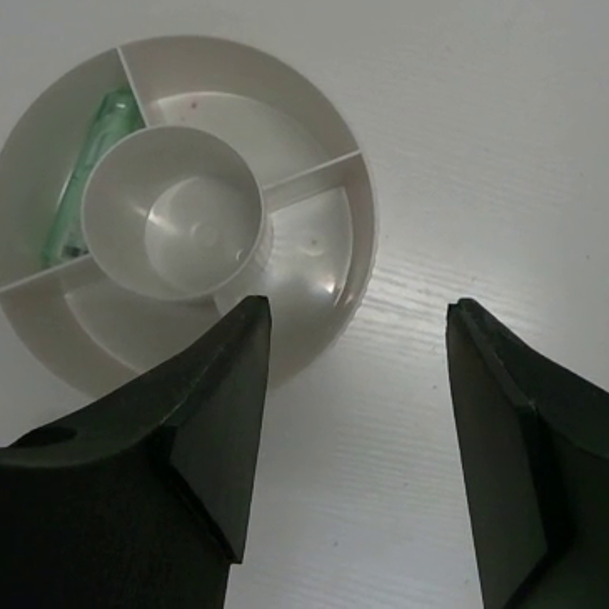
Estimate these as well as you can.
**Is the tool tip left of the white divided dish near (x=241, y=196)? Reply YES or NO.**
NO

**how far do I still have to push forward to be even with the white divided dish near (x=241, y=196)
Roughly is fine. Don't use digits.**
three inches

